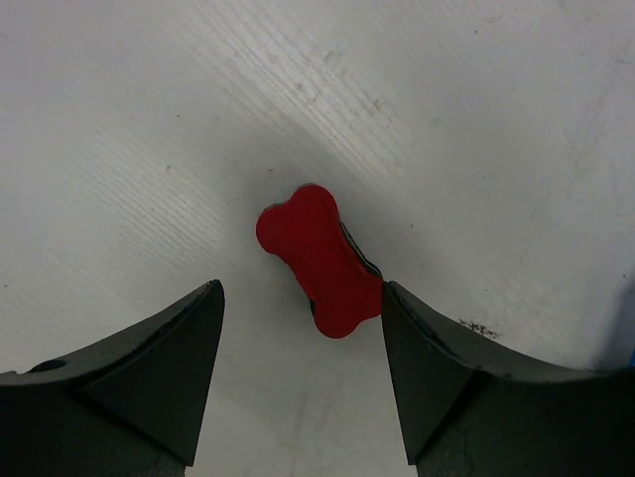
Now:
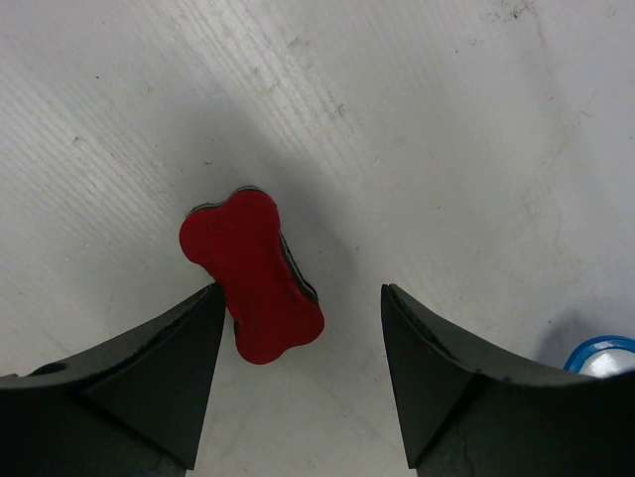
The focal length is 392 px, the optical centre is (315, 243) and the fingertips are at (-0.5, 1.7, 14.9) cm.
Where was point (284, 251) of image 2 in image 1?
[345, 235]
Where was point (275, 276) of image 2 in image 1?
[340, 256]
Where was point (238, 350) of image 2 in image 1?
[317, 326]
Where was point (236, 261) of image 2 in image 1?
[305, 247]
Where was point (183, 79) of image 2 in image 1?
[242, 104]
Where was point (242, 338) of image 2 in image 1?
[318, 315]
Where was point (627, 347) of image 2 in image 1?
out of view
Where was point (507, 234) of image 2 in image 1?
[559, 192]
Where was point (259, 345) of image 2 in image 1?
[334, 320]
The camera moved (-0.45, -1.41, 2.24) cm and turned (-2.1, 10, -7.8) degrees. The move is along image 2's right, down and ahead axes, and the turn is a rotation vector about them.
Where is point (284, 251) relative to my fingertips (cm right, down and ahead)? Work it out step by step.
Same point in image 1: (345, 235)
Lens distortion: small
Without the rotation = (345, 235) rotated by (2.1, -10, 7.8) degrees = (278, 220)
Parallax in y = 220 − 251 = -31 px
Pixels from centre = 220 − 243 = -23 px
Depth = (focal length × move down − pixels from centre × move ahead) ÷ parallax = (392 × (-1.41) − (-23) × 2.24) ÷ (-31) = (-552.72 − (-51.52)) ÷ (-31) = -501.2 ÷ (-31) = 16.2 cm
Right of the camera = (x − centre x) × depth ÷ focal length = (284 − 315) × 16.2 ÷ 392 = -1.3 cm
Down from the camera = (y − centre y) × depth ÷ focal length = (251 − 243) × 16.2 ÷ 392 = 0.3 cm
From the fingertips = (right, down, depth) − fingertips = (-1.3, 0.3, 16.2) − (-0.5, 1.7, 14.9) = (-0.8, -1.4, 1.3) cm
Between the fingers? no
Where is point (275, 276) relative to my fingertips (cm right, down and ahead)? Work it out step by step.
Same point in image 1: (340, 256)
Lens distortion: small
Without the rotation = (340, 256) rotated by (2.1, -10, 7.8) degrees = (271, 240)
Parallax in y = 240 − 276 = -36 px
Pixels from centre = 240 − 243 = -3 px
Depth = (focal length × move down − pixels from centre × move ahead) ÷ parallax = (392 × (-1.41) − (-3) × 2.24) ÷ (-36) = (-552.72 − (-6.72)) ÷ (-36) = -546 ÷ (-36) = 15.2 cm
Right of the camera = (x − centre x) × depth ÷ focal length = (275 − 315) × 15.2 ÷ 392 = -1.6 cm
Down from the camera = (y − centre y) × depth ÷ focal length = (276 − 243) × 15.2 ÷ 392 = 1.3 cm
From the fingertips = (right, down, depth) − fingertips = (-1.6, 1.3, 15.2) − (-0.5, 1.7, 14.9) = (-1.1, -0.4, 0.3) cm
Between the fingers? yes
